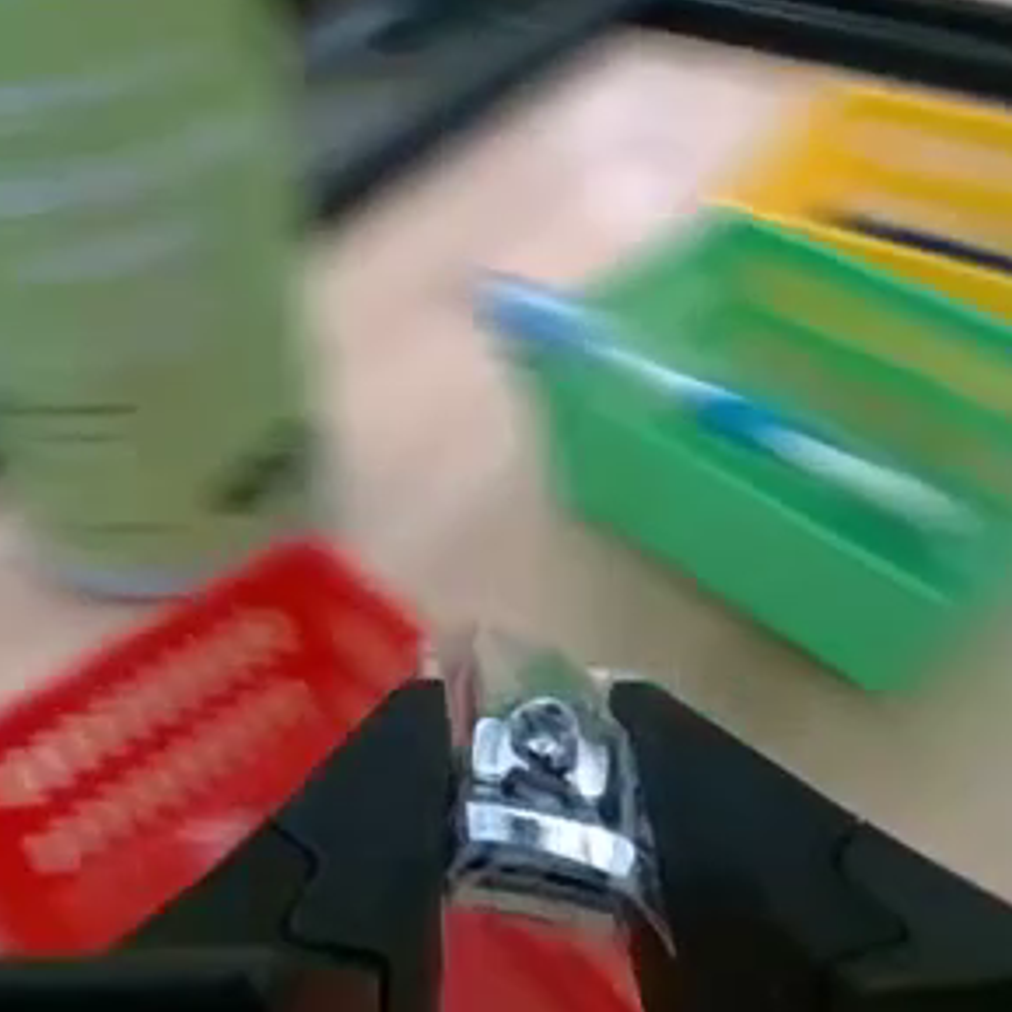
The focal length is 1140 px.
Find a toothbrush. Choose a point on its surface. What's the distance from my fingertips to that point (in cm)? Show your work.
Where the fingertips would meet: at (531, 743), depth ≈ 11.0 cm
Toothbrush: at (544, 320), depth ≈ 32.1 cm
Ahead = object depth − fingertip depth = 32.1 − 11.0 = 21.1 cm
Right of the fingertips ≈ 2.3 cm
Down from the fingertips ≈ -8.3 cm
Distance = √(ahead² + right² + down²) = √(21.1² + 2.3² + (-8.3)²) = 22.8 cm
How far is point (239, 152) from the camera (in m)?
0.274
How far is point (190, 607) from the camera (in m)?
0.270
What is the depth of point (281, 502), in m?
0.346
